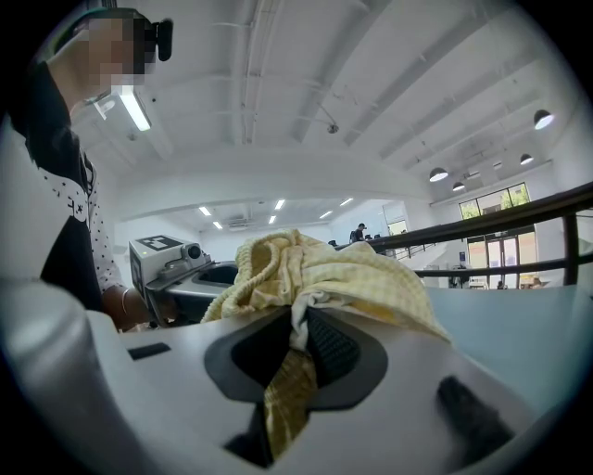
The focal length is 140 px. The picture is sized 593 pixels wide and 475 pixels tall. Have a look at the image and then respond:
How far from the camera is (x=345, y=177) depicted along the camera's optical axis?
3.432 metres

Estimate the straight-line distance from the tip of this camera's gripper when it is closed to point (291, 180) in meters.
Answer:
3.061

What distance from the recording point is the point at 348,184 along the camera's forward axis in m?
3.449

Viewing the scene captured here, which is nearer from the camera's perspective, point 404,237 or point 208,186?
point 404,237

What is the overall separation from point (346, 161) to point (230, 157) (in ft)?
9.579

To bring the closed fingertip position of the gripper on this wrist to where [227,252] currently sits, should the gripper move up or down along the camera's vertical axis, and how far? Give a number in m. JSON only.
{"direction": "down", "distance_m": 0.601}

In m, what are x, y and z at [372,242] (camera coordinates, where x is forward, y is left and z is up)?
(0.930, -0.497, -0.038)

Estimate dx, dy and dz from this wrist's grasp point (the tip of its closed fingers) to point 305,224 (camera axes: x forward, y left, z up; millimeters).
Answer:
(5695, -157, 604)

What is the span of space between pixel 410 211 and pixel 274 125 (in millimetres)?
5326

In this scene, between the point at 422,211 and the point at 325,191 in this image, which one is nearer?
the point at 325,191

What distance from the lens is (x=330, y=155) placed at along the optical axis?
131.32 inches

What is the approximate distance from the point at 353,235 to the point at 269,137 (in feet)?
11.947

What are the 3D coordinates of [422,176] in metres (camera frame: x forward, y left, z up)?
(4.803, -5.347, 2.693)

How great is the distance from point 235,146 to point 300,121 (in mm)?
1476

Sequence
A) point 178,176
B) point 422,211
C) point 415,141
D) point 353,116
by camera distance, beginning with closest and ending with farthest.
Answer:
point 178,176
point 353,116
point 415,141
point 422,211

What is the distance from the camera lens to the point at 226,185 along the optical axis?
240.1cm

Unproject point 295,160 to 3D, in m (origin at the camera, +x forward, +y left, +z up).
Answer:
(2.964, 0.151, 1.742)

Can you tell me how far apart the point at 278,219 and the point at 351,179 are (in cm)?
319.7

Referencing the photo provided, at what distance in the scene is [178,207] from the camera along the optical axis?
2073 mm

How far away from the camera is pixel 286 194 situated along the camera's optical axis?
111.23 inches

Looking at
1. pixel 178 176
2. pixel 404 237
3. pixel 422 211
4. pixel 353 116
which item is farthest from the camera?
pixel 422 211

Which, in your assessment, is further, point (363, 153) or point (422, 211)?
point (422, 211)

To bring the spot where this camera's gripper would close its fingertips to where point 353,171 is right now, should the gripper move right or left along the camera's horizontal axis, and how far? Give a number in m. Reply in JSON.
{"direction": "right", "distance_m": 1.446}

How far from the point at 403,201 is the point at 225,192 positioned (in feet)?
18.473

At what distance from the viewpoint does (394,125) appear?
268.6 cm

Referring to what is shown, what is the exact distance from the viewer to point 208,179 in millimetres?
2279

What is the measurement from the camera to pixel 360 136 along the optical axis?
313.1 cm
